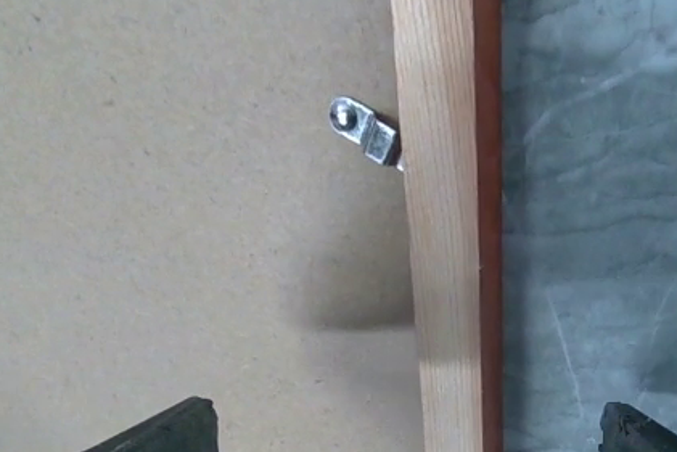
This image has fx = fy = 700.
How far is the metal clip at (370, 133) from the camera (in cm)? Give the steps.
True size: about 1.8 cm
Endpoints: (331, 103), (401, 157)
Apparent size = sqrt((401 - 331)^2 + (157 - 103)^2) = 88 px
Depth = focal length * true size / apparent size = 700 * 1.8 / 88 = 14.3 cm
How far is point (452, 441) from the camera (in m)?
0.170
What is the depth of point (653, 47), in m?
0.122
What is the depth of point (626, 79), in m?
0.126
